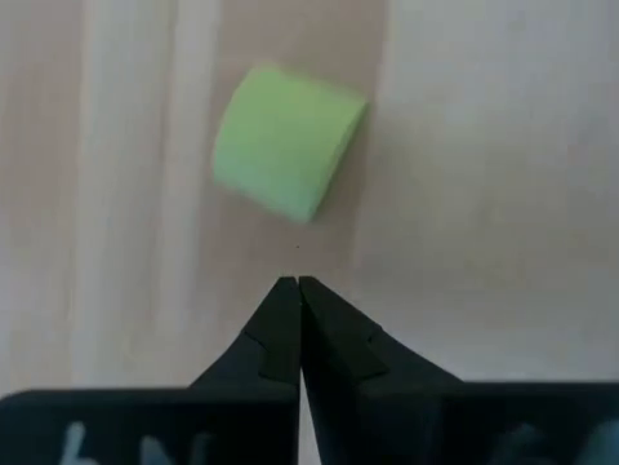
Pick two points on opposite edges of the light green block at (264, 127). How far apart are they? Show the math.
Real size ≈ 3.3 cm
Edges: (225, 108), (338, 163)
Apparent size = sqrt((338 - 225)^2 + (163 - 108)^2) = 126 px
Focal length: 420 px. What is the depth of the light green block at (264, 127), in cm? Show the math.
Distance = focal length * real size / apparent size = 420 * 3.3 / 126 = 11.0 cm
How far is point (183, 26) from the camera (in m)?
0.12
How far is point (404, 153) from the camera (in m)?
0.11
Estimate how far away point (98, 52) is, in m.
0.13
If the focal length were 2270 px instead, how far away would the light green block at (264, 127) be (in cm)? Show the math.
Distance = focal length * real size / apparent size = 2270 * 3.3 / 126 = 59.5 cm
